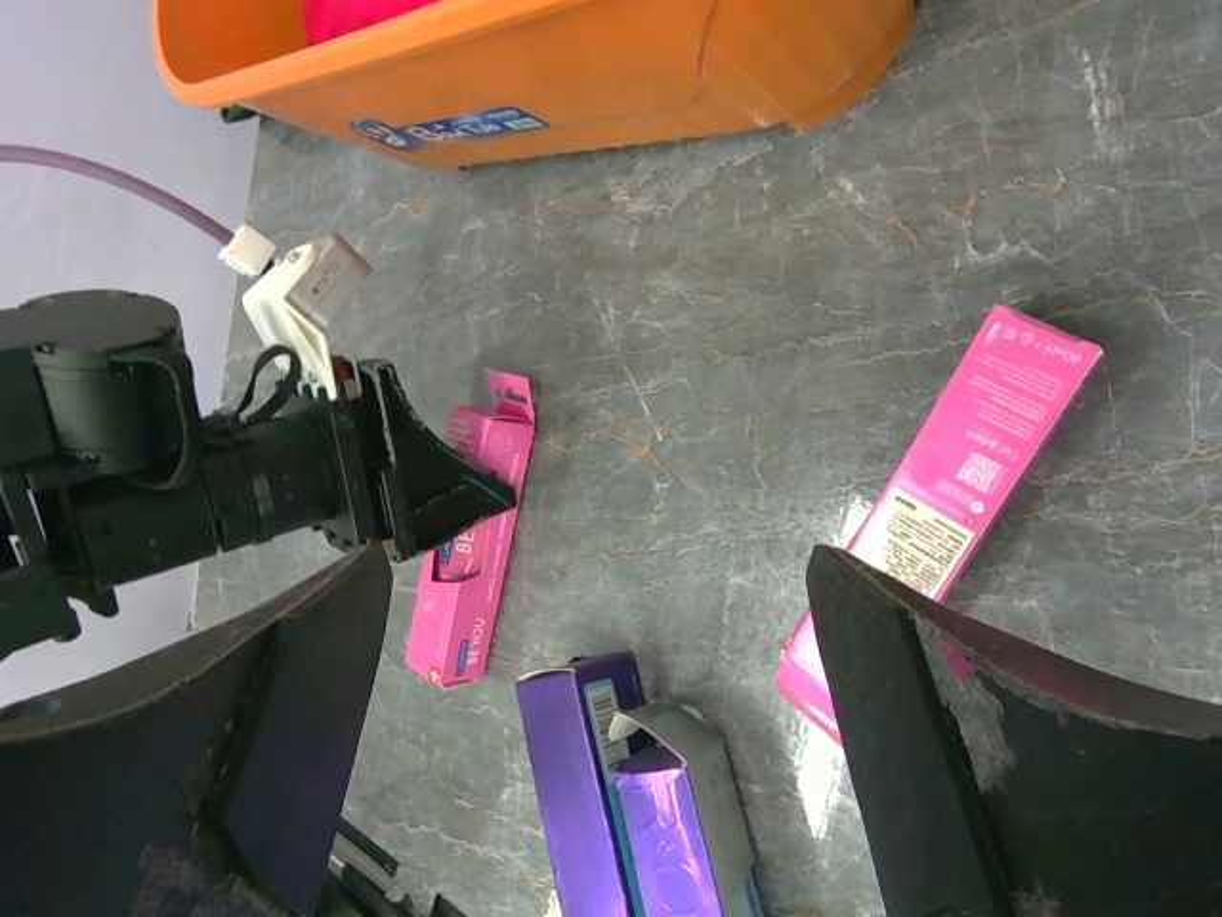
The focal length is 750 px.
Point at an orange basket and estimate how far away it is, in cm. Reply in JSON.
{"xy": [451, 85], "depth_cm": 32.0}
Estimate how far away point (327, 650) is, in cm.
11.6
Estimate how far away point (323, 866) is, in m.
0.115
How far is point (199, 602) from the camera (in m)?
0.687
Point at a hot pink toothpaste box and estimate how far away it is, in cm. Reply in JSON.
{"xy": [1020, 373], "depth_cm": 25.9}
